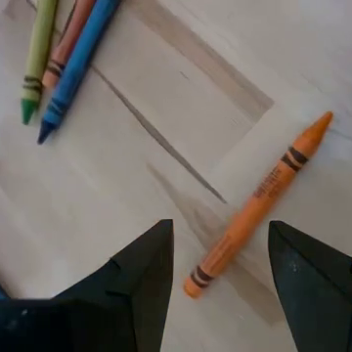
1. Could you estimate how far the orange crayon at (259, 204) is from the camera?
12.5 centimetres
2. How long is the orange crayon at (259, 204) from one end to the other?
9.2 centimetres
